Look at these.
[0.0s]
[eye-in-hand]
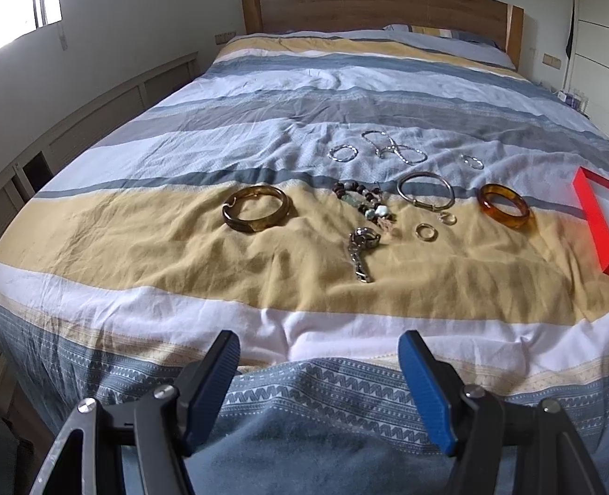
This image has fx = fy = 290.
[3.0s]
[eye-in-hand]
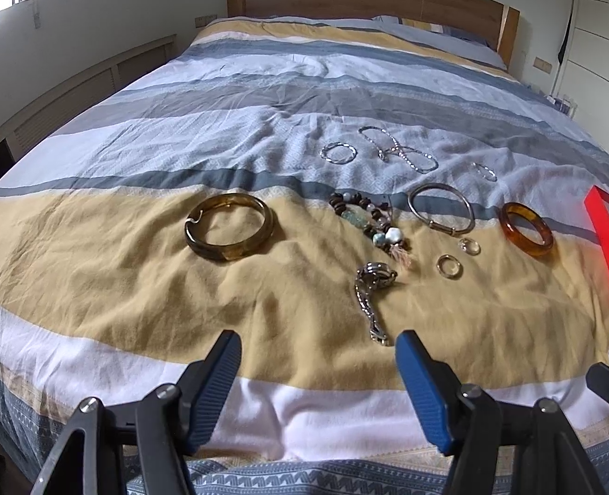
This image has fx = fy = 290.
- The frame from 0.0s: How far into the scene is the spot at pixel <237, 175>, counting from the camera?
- 0.369 m
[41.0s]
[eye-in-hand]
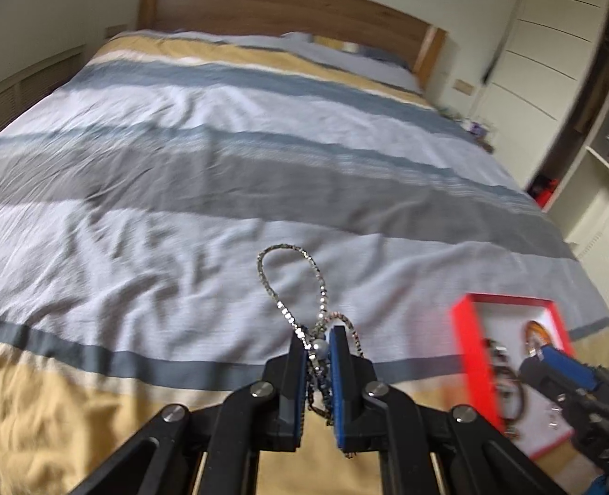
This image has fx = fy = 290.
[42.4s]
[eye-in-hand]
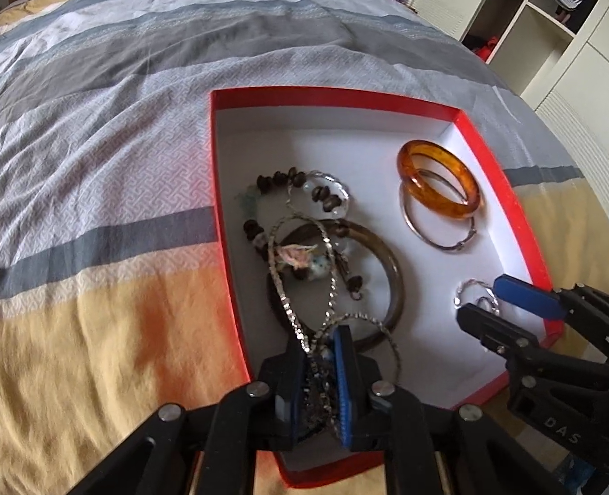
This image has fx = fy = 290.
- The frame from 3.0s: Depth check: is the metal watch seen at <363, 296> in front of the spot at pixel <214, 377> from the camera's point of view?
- no
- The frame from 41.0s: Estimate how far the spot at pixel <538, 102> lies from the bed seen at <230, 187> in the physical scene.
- 1.806 m
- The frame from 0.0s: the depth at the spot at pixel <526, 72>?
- 1.280 m
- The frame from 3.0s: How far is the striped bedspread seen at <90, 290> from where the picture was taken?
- 0.189 m
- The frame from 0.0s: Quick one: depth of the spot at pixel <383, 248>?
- 0.265 m
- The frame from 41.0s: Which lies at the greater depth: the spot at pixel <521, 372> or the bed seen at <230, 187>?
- the bed seen at <230, 187>
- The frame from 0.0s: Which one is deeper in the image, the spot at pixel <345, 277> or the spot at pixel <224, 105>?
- the spot at pixel <224, 105>
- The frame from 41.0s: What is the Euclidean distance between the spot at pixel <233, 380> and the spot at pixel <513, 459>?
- 0.206 m
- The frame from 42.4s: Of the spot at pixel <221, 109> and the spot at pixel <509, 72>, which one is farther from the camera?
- the spot at pixel <509, 72>
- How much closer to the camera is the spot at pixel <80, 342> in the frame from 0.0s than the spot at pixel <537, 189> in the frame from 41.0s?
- 1.072 m
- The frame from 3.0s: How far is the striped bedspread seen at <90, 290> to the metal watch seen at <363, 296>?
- 0.219 m
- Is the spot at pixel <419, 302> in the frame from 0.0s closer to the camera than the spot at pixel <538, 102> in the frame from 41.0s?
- yes
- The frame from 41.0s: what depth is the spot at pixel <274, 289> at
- 0.277 m
